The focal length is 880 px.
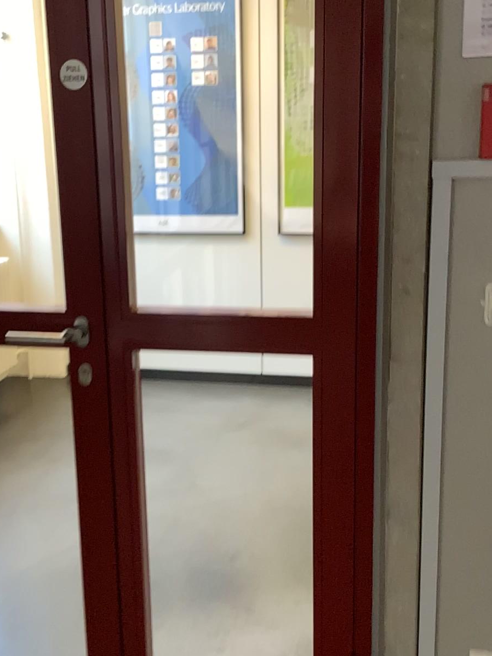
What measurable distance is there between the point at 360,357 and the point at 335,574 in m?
0.51

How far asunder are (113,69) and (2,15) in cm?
309

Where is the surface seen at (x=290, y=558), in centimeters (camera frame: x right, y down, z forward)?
(15, 79, 304)

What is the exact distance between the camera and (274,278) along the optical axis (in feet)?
15.1

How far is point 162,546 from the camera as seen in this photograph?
3087mm

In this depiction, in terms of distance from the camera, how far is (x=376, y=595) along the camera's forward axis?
196 centimetres

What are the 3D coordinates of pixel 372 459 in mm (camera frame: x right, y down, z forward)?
(268, 280, 1892)

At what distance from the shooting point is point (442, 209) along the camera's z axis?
5.59 ft

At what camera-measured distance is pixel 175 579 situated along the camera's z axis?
290 cm

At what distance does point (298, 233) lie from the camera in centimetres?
455

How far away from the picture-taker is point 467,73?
163 cm

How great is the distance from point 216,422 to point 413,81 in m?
2.87

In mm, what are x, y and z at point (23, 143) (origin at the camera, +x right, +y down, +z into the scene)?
(-1197, -992, 4648)

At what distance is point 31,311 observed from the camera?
2036 mm

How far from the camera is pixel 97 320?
1.93 metres

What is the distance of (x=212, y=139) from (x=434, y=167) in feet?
9.64

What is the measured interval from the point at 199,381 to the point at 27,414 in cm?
99
